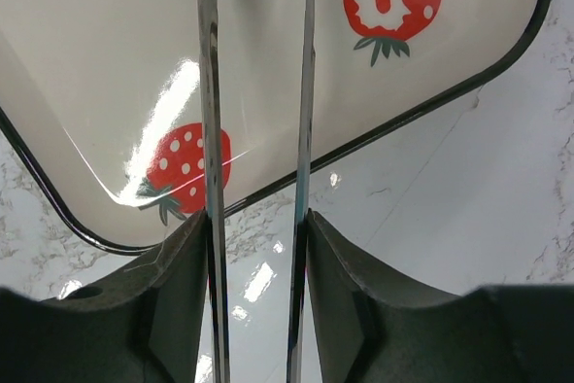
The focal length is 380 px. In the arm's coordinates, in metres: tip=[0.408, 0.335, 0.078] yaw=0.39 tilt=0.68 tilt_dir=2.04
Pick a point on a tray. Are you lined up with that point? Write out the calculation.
Tray: pixel (76, 30)
Spot straight below the gripper: (263, 191)
Gap right in the picture ≈ -0.098 m
Gap up in the picture ≈ 0.082 m
Picture right, in the arm's axes = (cos(yaw), sin(yaw)) = (cos(0.39), sin(0.39)) = (0.925, 0.380)
Picture up, in the arm's axes = (-sin(yaw), cos(yaw)) = (-0.380, 0.925)
Move = gap right · picture right + gap up · picture up = -0.098 · (0.925, 0.380) + 0.082 · (-0.380, 0.925) = (-0.122, 0.039) m
New position = tip + move = (0.408, 0.335) + (-0.122, 0.039) = (0.286, 0.374) m
Length of the move = √((-0.122)² + 0.039²) = 0.128 m
Lined up (within 0.02 m)? 0.128 ≥ 0.02, so no
